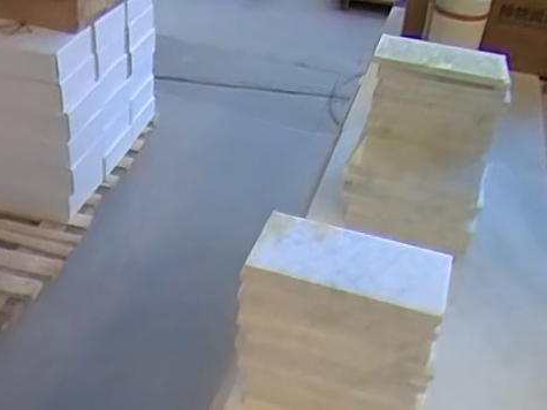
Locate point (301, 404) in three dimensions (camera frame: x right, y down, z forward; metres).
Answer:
(0.024, 0.172, 0.589)

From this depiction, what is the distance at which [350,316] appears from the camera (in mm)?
523

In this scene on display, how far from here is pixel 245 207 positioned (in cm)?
171.9

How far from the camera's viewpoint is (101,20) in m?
1.589

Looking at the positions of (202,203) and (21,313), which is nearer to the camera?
(21,313)

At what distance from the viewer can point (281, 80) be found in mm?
2300

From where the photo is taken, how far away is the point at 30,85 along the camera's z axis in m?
1.495

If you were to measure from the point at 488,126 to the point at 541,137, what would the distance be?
267 millimetres

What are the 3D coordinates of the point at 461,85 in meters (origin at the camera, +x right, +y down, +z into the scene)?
(0.220, -0.140, 0.801)

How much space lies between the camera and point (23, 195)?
5.570 ft

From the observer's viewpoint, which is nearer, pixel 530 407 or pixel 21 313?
pixel 530 407

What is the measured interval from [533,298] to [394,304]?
30.7cm

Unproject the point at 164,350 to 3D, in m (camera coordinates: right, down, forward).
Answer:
(-0.252, 0.335, 1.567)

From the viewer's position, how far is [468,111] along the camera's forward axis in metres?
0.805

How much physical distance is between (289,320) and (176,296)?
1.132 m

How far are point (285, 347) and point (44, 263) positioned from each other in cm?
122.3

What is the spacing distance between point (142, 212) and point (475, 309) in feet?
3.965

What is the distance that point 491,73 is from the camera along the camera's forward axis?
791mm

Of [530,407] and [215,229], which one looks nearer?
[530,407]

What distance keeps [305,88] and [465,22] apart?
121.8 cm

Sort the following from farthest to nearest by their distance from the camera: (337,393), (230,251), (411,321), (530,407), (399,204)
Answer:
(230,251) → (399,204) → (530,407) → (337,393) → (411,321)

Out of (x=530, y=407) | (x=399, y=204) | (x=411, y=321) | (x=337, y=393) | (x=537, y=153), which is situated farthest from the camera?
(x=537, y=153)

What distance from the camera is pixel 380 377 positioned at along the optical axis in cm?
54.5
